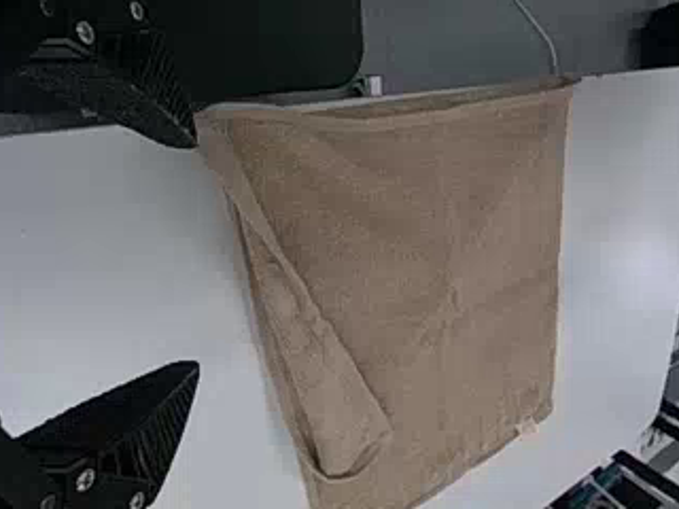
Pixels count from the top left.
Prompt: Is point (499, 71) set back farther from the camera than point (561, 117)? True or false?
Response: True.

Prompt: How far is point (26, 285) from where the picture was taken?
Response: Roughly 27.8 cm.

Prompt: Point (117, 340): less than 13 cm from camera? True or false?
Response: False.

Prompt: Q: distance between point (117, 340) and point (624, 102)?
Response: Roughly 56.0 cm.

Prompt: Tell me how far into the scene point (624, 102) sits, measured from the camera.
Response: Roughly 50.3 cm.

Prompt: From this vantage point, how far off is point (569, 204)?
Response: Roughly 50.3 cm.

